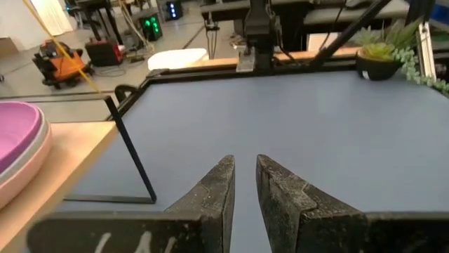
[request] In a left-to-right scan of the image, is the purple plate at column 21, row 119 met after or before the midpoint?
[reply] before
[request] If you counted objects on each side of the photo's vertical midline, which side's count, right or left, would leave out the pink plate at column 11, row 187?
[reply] right
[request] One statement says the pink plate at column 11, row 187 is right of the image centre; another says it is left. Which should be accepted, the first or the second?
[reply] the second
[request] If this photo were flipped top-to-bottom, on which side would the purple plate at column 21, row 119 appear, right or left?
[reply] left
